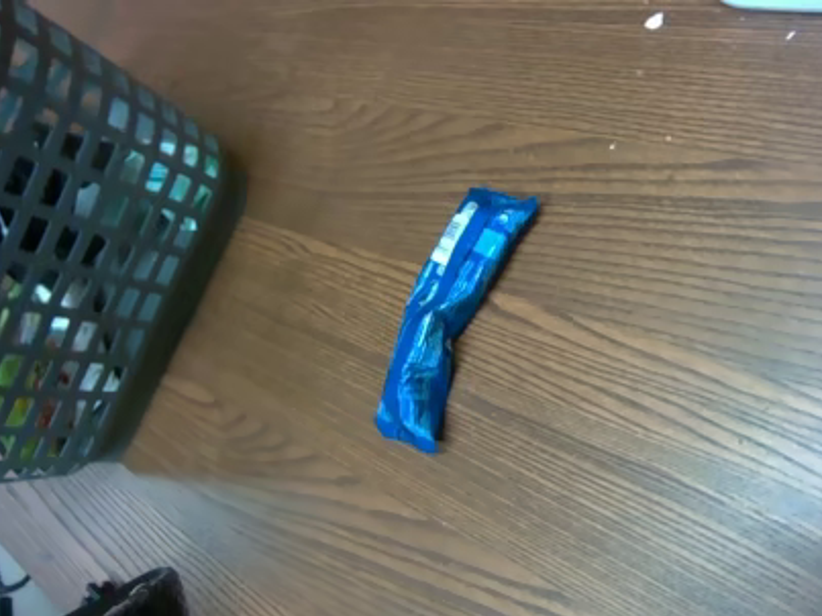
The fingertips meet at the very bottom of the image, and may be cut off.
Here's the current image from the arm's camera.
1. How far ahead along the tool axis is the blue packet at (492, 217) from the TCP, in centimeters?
Approx. 37.6 centimeters.
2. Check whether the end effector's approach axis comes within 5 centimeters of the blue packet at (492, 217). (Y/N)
Y.
